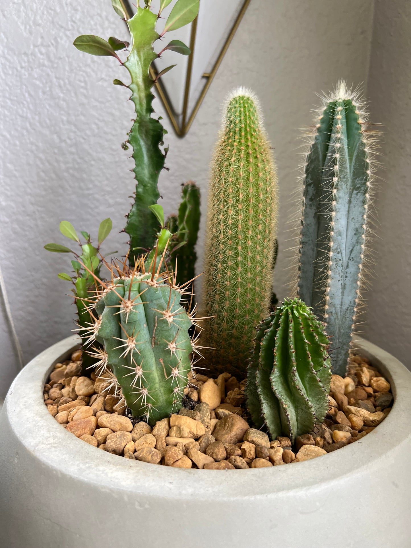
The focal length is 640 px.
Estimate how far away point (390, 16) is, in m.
0.525
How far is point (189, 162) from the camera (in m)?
0.563
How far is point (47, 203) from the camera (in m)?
0.529
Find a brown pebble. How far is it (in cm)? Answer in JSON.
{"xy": [231, 429], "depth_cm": 36.4}
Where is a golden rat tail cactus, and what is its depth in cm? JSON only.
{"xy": [239, 235], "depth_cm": 41.4}
